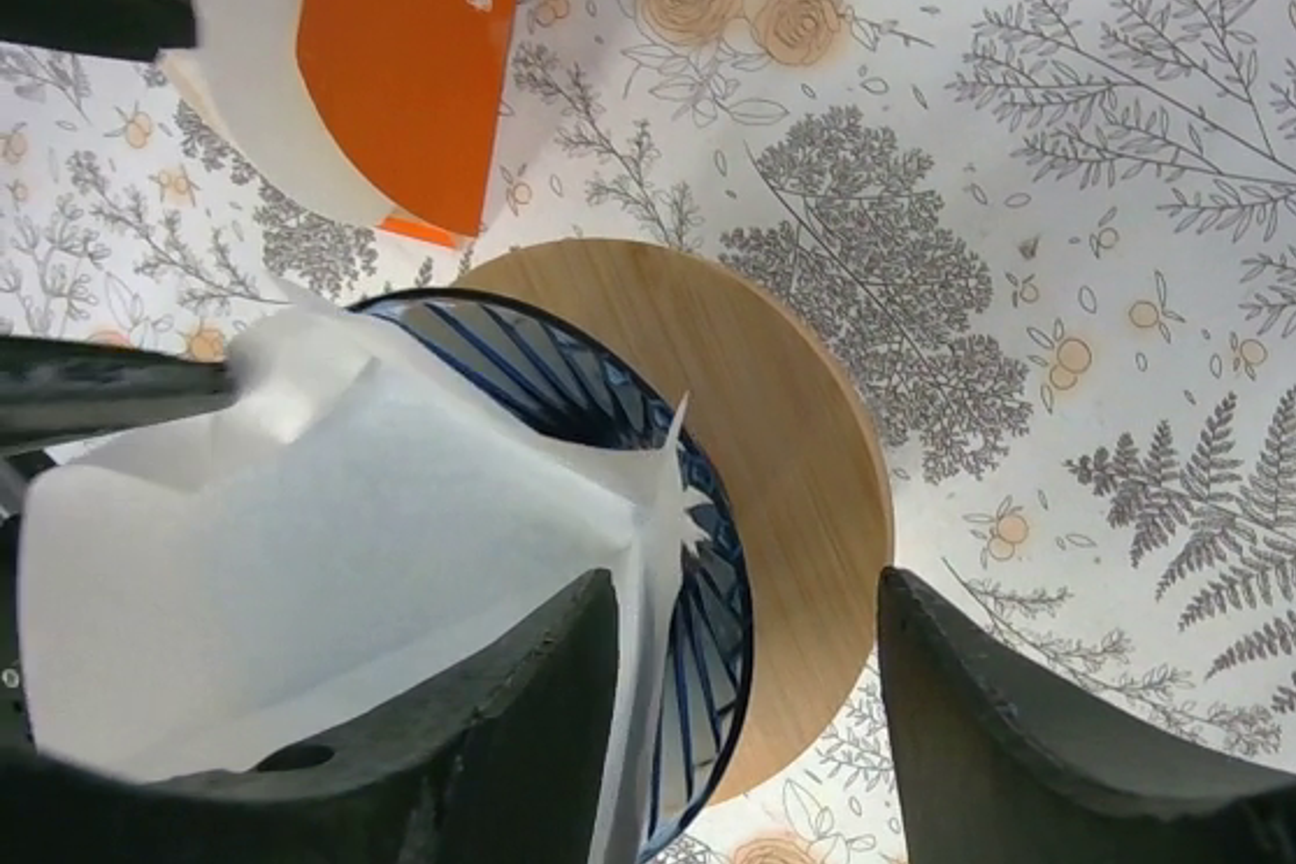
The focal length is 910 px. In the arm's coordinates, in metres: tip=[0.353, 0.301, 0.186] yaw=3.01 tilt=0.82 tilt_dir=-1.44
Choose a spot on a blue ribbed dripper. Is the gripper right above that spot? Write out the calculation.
Blue ribbed dripper: at (697, 581)
Spot straight below the gripper: (779, 564)
Gap right in the image: about -0.011 m
Gap up in the image: about 0.000 m
Image right, in the arm's axes = (cos(yaw), sin(yaw)) = (cos(3.01), sin(3.01)) = (-0.991, 0.131)
Image up, in the arm's axes = (-sin(yaw), cos(yaw)) = (-0.131, -0.991)
Move = gap right * image right + gap up * image up = -0.011 * (-0.991, 0.131) + 0.000 * (-0.131, -0.991) = (0.011, -0.001) m
New position = tip + move = (0.353, 0.301) + (0.011, -0.001) = (0.364, 0.300) m
Distance to move = sqrt(0.011^2 + (-0.001)^2) = 0.011 m
Lined up (within 0.02 m)? 0.011 < 0.02, so yes
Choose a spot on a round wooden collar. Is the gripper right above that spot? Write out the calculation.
Round wooden collar: at (802, 442)
Spot straight below the gripper: (779, 564)
Gap right in the image: about 0.005 m
Gap up in the image: about 0.023 m
Image right, in the arm's axes = (cos(yaw), sin(yaw)) = (cos(3.01), sin(3.01)) = (-0.991, 0.131)
Image up, in the arm's axes = (-sin(yaw), cos(yaw)) = (-0.131, -0.991)
Move = gap right * image right + gap up * image up = 0.005 * (-0.991, 0.131) + 0.023 * (-0.131, -0.991) = (-0.008, -0.022) m
New position = tip + move = (0.353, 0.301) + (-0.008, -0.022) = (0.345, 0.279) m
Distance to move = sqrt((-0.008)^2 + (-0.022)^2) = 0.023 m
Lined up (within 0.02 m)? 0.023 >= 0.02, so no
